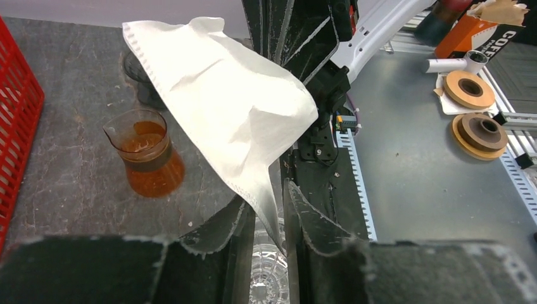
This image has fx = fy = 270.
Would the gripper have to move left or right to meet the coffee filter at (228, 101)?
It's left for the coffee filter at (228, 101).
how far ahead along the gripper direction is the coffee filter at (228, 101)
1.8 cm or so.
